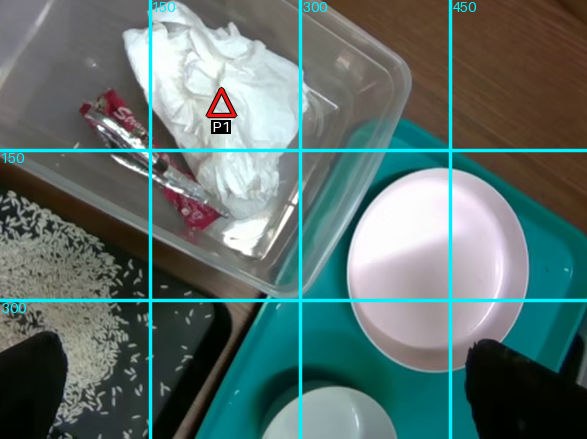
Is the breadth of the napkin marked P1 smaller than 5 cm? no
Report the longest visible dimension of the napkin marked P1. 15.4 cm
